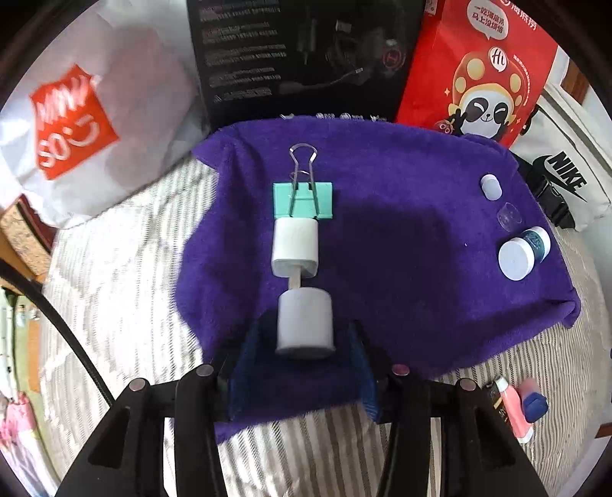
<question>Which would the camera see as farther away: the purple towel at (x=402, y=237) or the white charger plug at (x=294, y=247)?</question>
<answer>The purple towel.</answer>
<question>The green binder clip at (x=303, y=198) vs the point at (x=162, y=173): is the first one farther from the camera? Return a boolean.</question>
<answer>False</answer>
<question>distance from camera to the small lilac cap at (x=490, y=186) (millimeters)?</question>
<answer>184 millimeters.</answer>
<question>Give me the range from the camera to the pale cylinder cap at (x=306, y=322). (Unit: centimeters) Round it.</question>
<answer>11 centimeters.</answer>
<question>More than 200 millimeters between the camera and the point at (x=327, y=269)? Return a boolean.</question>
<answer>False</answer>
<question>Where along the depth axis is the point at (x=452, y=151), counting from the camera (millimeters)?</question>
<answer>196 millimeters.</answer>
